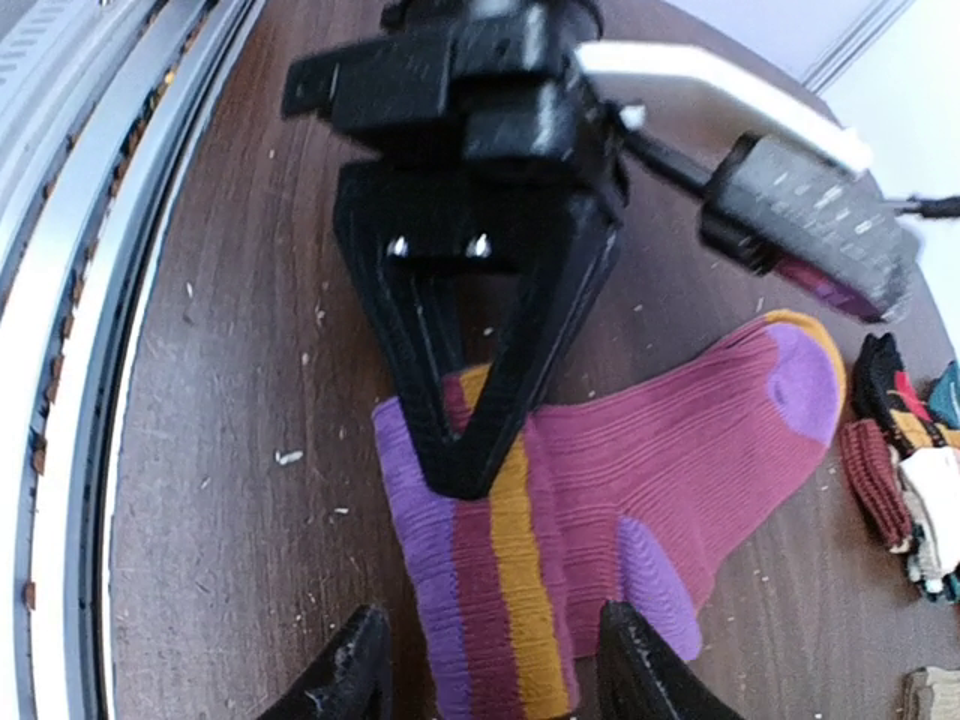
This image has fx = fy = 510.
Would the gripper have to move left or right to meet the purple-magenta sock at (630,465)?
right

After a 6.2 centimetres push forward along its pointing axis, is the end effector still shy of the purple-magenta sock? (yes/no)
yes

